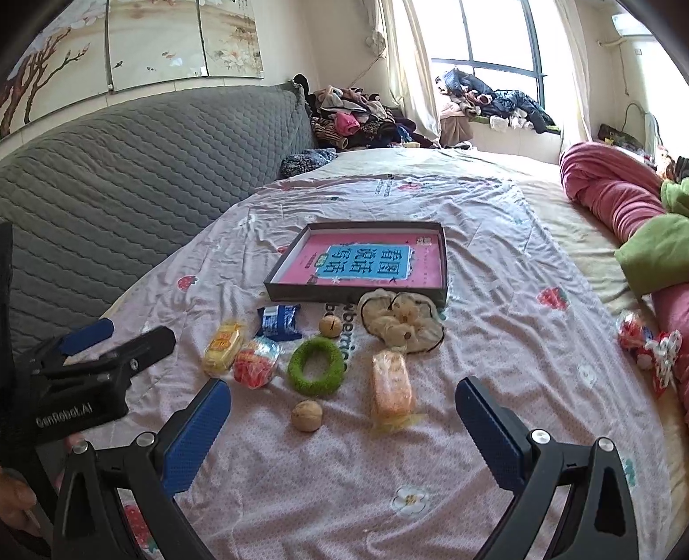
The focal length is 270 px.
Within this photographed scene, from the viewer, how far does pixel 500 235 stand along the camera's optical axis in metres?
0.529

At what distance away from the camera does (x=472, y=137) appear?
2.278m

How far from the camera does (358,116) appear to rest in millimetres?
1780

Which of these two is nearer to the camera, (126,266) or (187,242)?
(126,266)

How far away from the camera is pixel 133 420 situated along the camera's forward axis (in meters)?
0.263

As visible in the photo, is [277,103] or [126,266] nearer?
[126,266]

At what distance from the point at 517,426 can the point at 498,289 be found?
38.4cm

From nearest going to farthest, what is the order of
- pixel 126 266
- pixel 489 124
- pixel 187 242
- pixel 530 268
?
1. pixel 530 268
2. pixel 126 266
3. pixel 187 242
4. pixel 489 124

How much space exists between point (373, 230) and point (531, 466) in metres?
0.575

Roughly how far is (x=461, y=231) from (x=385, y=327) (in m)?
0.360

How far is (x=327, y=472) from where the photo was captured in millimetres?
205

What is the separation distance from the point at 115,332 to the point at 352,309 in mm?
514

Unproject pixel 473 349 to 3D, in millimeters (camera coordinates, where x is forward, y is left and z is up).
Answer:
(307, -163, -85)

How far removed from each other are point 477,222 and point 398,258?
0.810 ft

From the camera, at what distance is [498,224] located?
573 mm

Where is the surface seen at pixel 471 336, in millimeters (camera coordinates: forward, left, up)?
(326, -168, -73)

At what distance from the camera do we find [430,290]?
1.258ft

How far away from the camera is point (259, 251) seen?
621 millimetres

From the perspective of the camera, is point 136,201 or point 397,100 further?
point 397,100

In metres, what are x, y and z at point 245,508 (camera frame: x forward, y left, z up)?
(0.175, 0.095, -0.212)

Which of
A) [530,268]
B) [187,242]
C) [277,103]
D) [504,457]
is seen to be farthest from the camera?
[277,103]

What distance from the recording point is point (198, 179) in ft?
2.843

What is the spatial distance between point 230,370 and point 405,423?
0.244 metres
